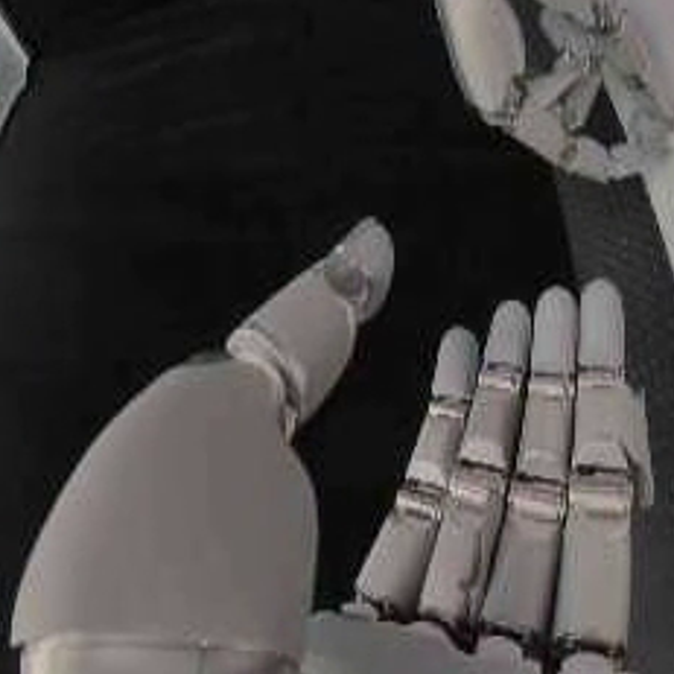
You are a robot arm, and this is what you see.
depth of pixel (655, 325)
Reply in plain English.
The depth of pixel (655, 325) is 22.1 cm.

Along the viewing direction, how far away is pixel (159, 196)? Reply in plain English.
Measured from the camera, pixel (159, 196) is 90.7 cm away.

Does pixel (161, 363) sit beyond the 40 cm mark from the camera? Yes or no?
yes

If you measured straight from pixel (666, 392) to pixel (655, 325) with a ruler, what would you get? Reply in plain English.
The direct distance between pixel (666, 392) and pixel (655, 325) works out to 3.8 cm.

How far is pixel (666, 392) from where the picture was taken? Reply in plain English.
The depth of pixel (666, 392) is 20.6 cm.

Is pixel (109, 39) more in the foreground than pixel (16, 380)? Yes or no?
no

What distance separates pixel (395, 421) from the camera? Reply in plain English.
In camera coordinates, pixel (395, 421) has a depth of 63.3 cm.

What is the true 3D distance from pixel (161, 363) to pixel (109, 39)? Reply in plain English.
The 3D distance between pixel (161, 363) and pixel (109, 39) comes to 134.7 cm.

